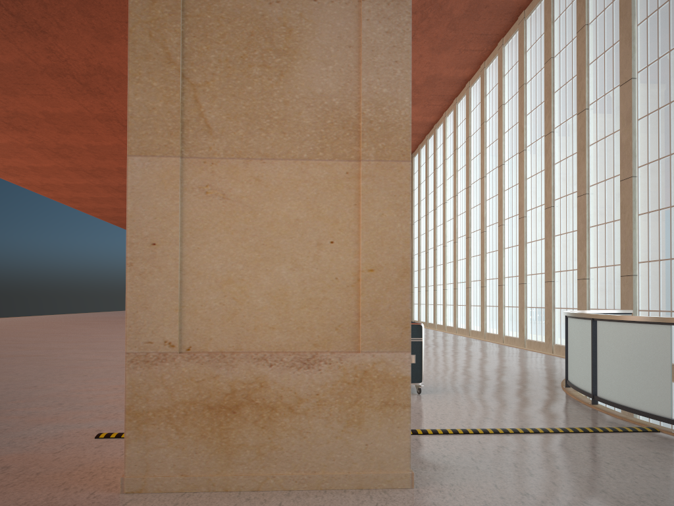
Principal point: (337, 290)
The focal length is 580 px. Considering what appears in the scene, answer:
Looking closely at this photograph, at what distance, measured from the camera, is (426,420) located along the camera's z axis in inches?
385

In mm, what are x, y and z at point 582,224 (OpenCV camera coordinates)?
(10225, -2759, 24291)

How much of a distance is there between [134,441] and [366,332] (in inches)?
106

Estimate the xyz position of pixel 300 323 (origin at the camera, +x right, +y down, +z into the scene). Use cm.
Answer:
(-39, 35, 625)

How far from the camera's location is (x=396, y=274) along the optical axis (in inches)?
248

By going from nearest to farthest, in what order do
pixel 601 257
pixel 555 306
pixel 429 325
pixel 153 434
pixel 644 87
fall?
pixel 153 434 < pixel 644 87 < pixel 601 257 < pixel 555 306 < pixel 429 325

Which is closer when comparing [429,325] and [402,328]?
[402,328]

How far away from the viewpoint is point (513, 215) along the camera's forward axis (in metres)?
32.5

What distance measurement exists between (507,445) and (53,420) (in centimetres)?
730

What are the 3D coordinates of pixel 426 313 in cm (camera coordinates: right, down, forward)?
(825, 209, 5351)

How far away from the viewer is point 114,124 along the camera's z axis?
51019mm

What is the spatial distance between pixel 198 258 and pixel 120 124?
50145mm

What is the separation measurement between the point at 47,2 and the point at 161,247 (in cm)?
3091

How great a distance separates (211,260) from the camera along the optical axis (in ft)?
20.3

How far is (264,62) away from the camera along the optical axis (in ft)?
20.6

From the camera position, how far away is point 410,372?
629 cm

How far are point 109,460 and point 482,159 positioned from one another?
3424cm

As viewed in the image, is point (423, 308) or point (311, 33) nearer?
point (311, 33)

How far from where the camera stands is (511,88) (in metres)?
32.9

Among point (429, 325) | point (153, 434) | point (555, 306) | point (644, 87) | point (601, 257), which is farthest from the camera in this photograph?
point (429, 325)

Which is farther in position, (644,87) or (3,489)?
(644,87)

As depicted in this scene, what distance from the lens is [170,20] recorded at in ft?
20.3

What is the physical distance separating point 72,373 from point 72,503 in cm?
1106
